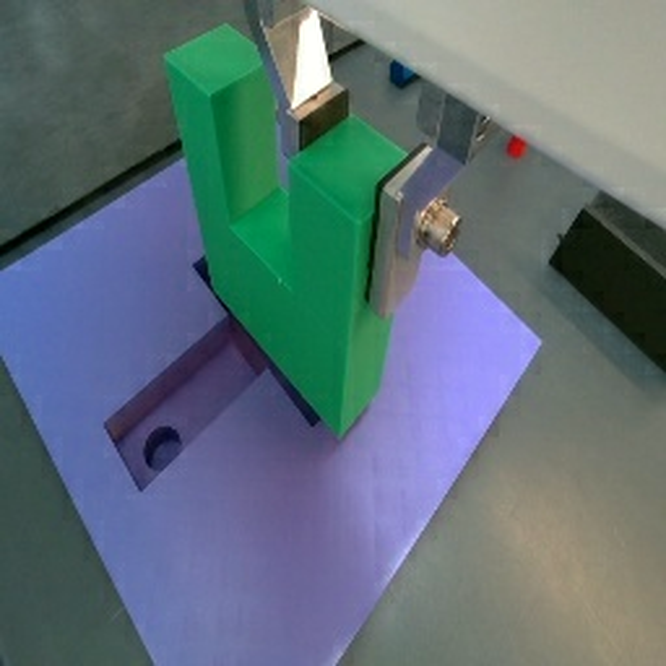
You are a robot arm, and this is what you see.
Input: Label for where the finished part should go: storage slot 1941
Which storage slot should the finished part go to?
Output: Slot 1941
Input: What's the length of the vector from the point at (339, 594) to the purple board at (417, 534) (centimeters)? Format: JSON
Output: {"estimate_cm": 4.2}
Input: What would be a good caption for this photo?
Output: A robot gripper holds a green block over a purple board with a recess in it.
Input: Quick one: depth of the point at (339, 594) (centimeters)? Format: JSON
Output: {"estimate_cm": 17.5}
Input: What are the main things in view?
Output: Metal gripper jaws, green block, purple board, black object
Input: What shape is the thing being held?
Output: It is roughly U-shaped, with two upright arms and a gap between them.
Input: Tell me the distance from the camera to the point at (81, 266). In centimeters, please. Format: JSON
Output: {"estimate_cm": 23.1}
